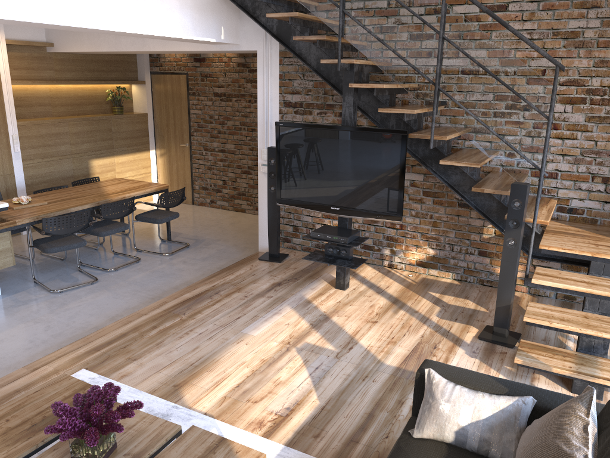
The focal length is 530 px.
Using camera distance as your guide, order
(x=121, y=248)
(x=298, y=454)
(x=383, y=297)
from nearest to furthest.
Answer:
(x=298, y=454)
(x=383, y=297)
(x=121, y=248)

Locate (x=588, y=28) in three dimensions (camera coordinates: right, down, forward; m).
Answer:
(2.25, -1.65, 4.18)

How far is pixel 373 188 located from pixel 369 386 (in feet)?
5.52

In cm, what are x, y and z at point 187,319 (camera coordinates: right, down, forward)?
(-95, 67, 428)

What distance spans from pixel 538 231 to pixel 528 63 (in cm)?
142

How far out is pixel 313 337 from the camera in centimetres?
402

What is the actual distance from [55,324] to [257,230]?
339cm

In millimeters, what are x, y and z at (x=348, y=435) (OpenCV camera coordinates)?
(242, 1097, 2922)

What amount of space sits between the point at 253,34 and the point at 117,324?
3287mm

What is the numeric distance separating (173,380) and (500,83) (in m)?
3.00

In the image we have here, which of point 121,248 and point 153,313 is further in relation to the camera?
point 121,248

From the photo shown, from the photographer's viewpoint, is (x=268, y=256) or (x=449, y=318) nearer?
(x=449, y=318)

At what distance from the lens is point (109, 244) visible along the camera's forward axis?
6.78 meters

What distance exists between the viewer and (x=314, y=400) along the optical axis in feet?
10.6

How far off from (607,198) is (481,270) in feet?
4.09

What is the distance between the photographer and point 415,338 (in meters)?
4.03

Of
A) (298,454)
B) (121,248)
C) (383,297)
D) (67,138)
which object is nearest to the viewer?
(298,454)

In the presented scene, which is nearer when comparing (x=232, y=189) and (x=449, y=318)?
(x=449, y=318)

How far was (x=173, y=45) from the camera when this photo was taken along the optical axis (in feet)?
20.2

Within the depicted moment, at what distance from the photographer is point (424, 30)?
385cm

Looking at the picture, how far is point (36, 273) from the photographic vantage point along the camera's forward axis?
5.75m

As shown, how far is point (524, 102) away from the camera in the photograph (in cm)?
366

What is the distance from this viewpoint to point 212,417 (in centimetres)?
305
